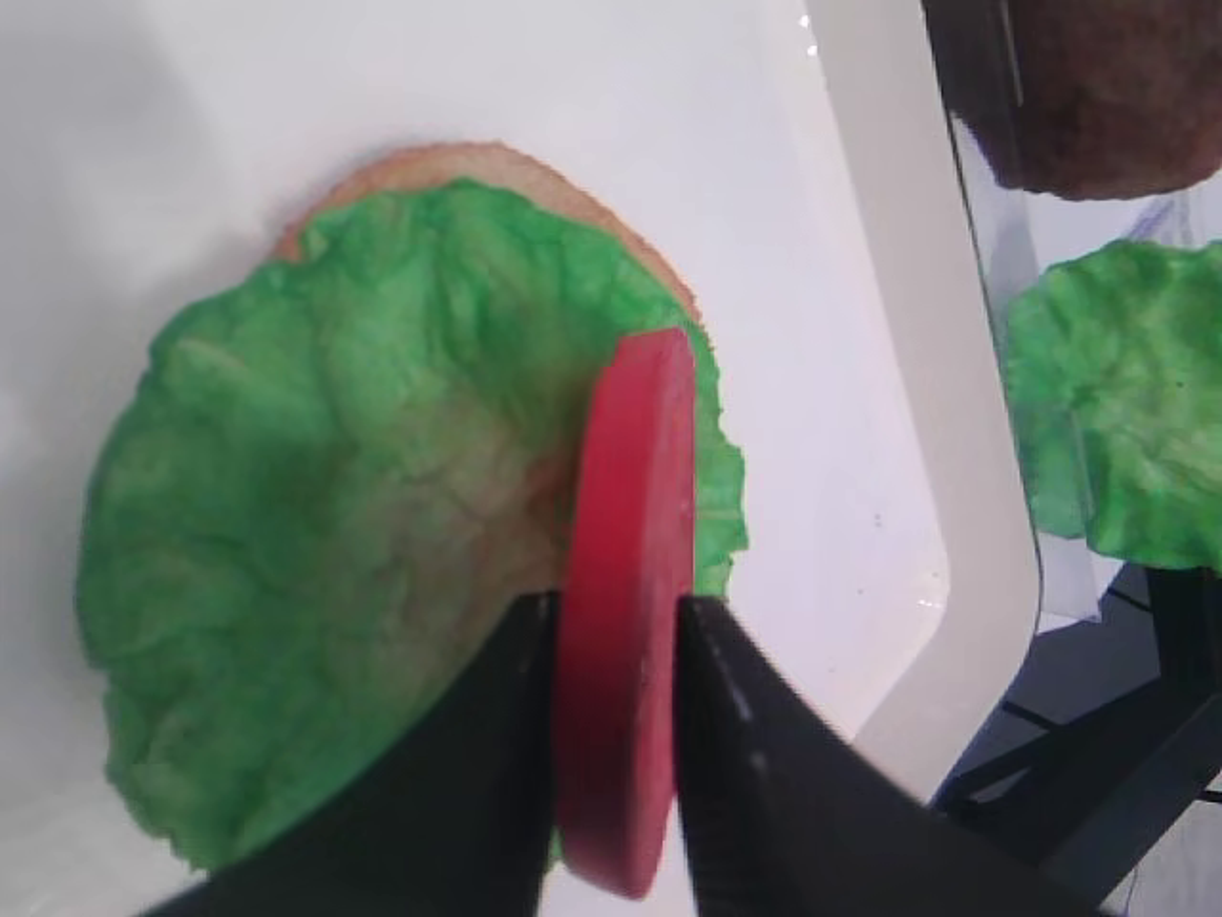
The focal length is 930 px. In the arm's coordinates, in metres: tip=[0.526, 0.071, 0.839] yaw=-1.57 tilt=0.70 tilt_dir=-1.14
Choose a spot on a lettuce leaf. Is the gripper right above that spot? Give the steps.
Lettuce leaf: pixel (363, 572)
Where the gripper would land: (474, 570)
Gap right in the image ≈ -0.019 m
Gap up in the image ≈ 0.004 m
Image right, in the arm's axes = (cos(yaw), sin(yaw)) = (cos(-1.57), sin(-1.57)) = (0.001, -1.000)
Image up, in the arm's axes = (-sin(yaw), cos(yaw)) = (1.000, 0.001)
Move = gap right × image right + gap up × image up = -0.019 × (0.001, -1.000) + 0.004 × (1.000, 0.001) = (0.004, 0.019) m
Goal = tip + move = (0.526, 0.071) + (0.004, 0.019) = (0.530, 0.090) m
Length of the move = √(0.004² + 0.019²) = 0.019 m
Lined up (within 0.02 m)? 0.019 < 0.02, so yes
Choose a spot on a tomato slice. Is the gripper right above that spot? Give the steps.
Tomato slice: pixel (627, 612)
Where the gripper would land: (474, 570)
Gap right in the image ≈ -0.014 m, ignoring height (the point only appears right of the landing spot because of the viewpoint)
Gap up in the image ≈ 0.010 m, ignoring height (the point only appears below the landing spot because of the viewpoint)
Image right, in the arm's axes = (cos(yaw), sin(yaw)) = (cos(-1.57), sin(-1.57)) = (0.001, -1.000)
Image up, in the arm's axes = (-sin(yaw), cos(yaw)) = (1.000, 0.001)
Move = gap right × image right + gap up × image up = -0.014 × (0.001, -1.000) + 0.010 × (1.000, 0.001) = (0.010, 0.014) m
Goal = tip + move = (0.526, 0.071) + (0.010, 0.014) = (0.536, 0.085) m
Length of the move = √(0.010² + 0.014²) = 0.017 m
Lined up (within 0.02 m)? 0.017 < 0.02, so yes
